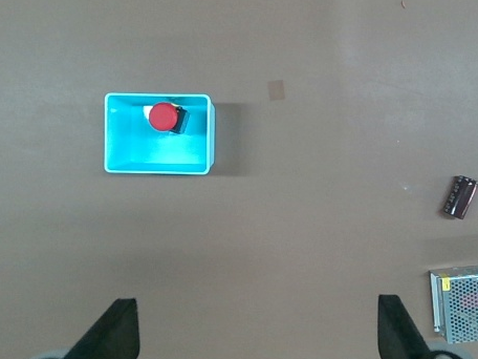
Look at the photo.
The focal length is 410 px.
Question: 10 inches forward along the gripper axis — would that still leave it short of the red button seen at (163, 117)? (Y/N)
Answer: Y

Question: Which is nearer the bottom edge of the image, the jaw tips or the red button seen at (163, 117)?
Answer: the jaw tips

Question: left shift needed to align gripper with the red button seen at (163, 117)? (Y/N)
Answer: Y

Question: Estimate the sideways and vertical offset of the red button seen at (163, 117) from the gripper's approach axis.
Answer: left 6.0 inches; up 3.0 inches

